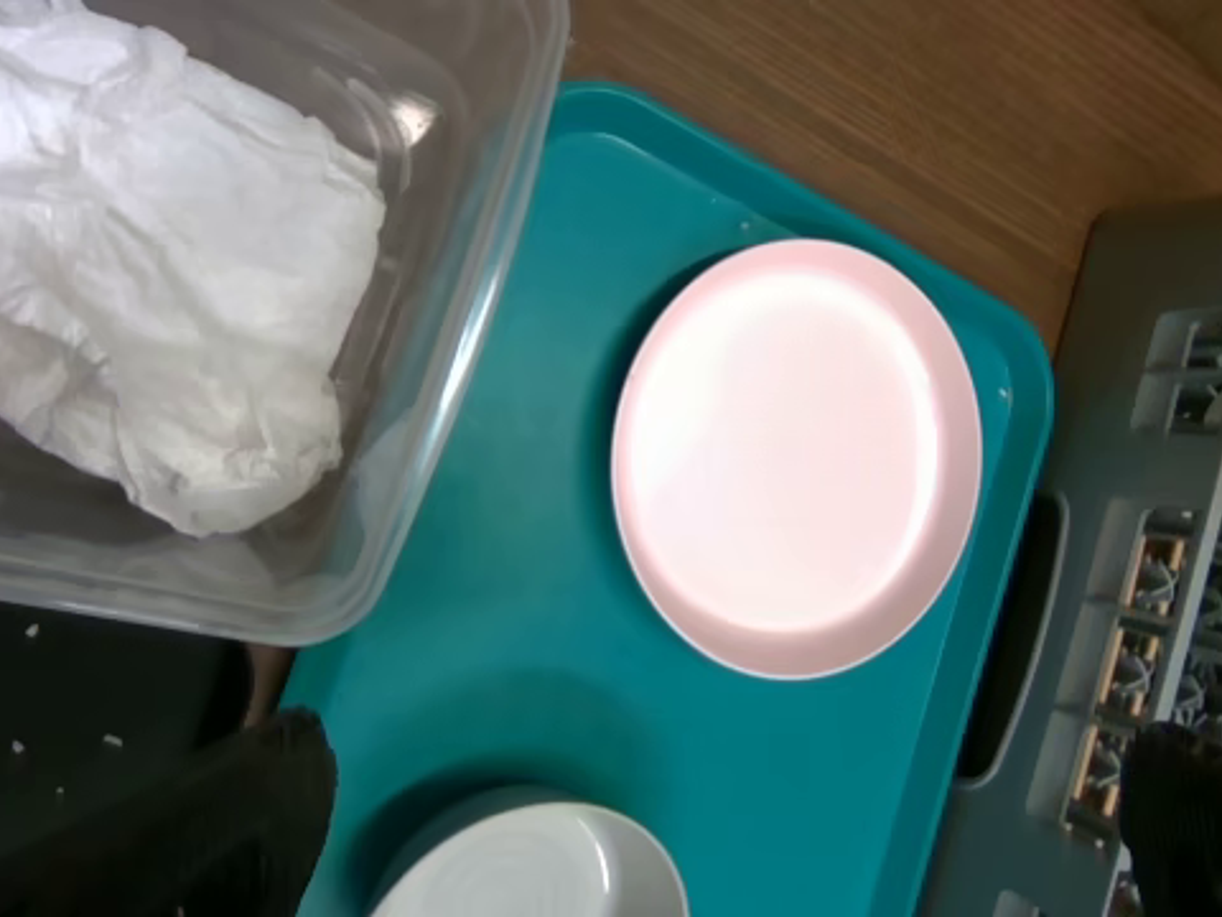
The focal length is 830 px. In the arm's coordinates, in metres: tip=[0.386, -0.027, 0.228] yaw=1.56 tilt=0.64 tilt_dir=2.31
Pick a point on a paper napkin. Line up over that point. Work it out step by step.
Paper napkin: pixel (146, 284)
Spot straight below the gripper: (422, 526)
Error right in the image ≈ -0.079 m
Error up in the image ≈ 0.076 m
Image right, in the arm's axes = (cos(yaw), sin(yaw)) = (cos(1.56), sin(1.56)) = (0.011, 1.000)
Image up, in the arm's axes = (-sin(yaw), cos(yaw)) = (-1.000, 0.011)
Move = error right * image right + error up * image up = -0.079 * (0.011, 1.000) + 0.076 * (-1.000, 0.011) = (-0.077, -0.078) m
Goal = tip + move = (0.386, -0.027) + (-0.077, -0.078) = (0.309, -0.105) m
Length of the move = sqrt((-0.077)^2 + (-0.078)^2) = 0.110 m
Lined up already (within 0.02 m)? 0.110 >= 0.02, so no
